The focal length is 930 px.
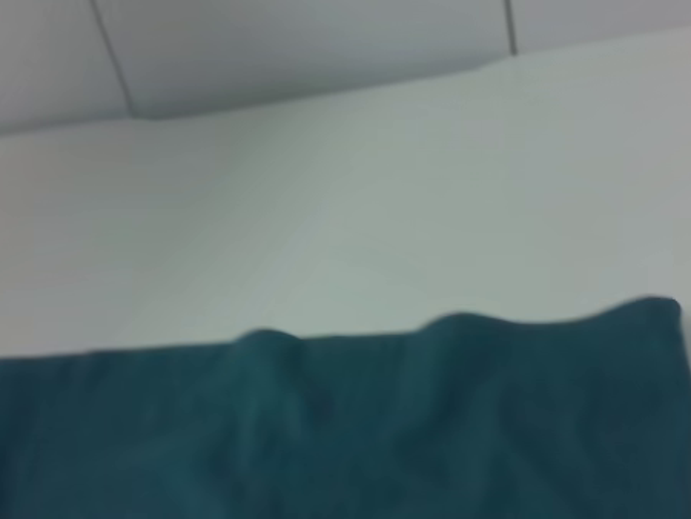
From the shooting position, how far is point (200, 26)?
2.918 ft

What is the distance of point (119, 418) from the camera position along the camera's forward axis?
508 mm

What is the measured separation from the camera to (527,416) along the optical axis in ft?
1.412

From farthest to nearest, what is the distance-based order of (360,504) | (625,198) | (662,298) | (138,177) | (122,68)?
1. (122,68)
2. (138,177)
3. (625,198)
4. (662,298)
5. (360,504)

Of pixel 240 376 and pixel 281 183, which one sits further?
pixel 281 183

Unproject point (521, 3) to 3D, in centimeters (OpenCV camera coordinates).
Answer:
(14.9, -21.6, 80.2)

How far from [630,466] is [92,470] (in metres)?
0.264

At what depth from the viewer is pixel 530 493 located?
0.388 meters

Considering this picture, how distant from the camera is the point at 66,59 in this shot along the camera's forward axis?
950mm

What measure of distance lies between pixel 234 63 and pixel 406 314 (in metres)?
0.452

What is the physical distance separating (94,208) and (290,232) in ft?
0.704

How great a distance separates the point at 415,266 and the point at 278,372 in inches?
4.64

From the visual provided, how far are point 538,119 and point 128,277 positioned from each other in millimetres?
329

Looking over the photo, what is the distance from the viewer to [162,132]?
2.979ft

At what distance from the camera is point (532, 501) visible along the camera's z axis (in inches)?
15.12

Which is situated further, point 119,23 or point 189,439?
point 119,23

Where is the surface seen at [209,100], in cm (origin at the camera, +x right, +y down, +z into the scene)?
(-13.4, -15.7, 92.8)

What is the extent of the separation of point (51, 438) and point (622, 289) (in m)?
0.319

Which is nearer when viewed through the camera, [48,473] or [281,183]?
[48,473]

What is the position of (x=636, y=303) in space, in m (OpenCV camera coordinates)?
(0.149, 0.023, 0.479)

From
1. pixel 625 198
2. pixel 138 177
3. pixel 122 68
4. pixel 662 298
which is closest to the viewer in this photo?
pixel 662 298

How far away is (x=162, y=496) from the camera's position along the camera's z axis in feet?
1.454

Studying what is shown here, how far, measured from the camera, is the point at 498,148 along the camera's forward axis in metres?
0.691
